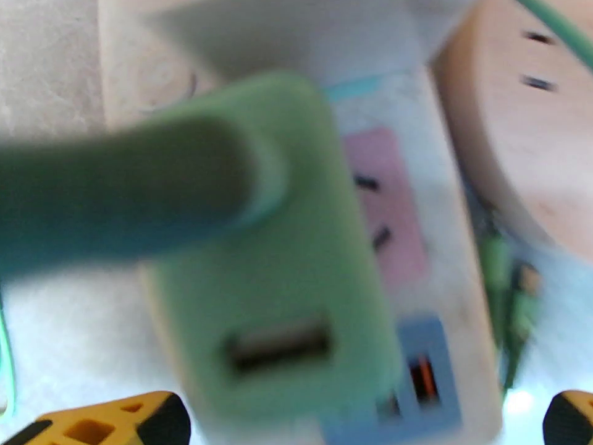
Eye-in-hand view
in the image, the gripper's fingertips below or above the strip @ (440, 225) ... below
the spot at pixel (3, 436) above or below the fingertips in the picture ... below
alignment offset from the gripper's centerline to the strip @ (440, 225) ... right: 2 cm, then up: 4 cm
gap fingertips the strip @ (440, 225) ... 5 cm
